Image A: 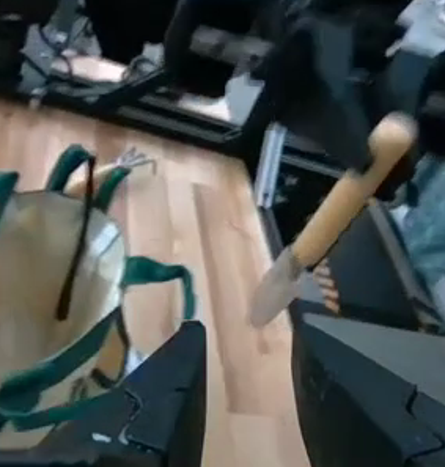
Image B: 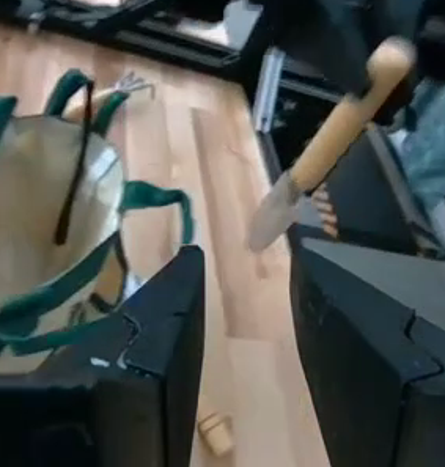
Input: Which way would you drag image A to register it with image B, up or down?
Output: Up.
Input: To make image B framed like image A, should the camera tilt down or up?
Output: Up.
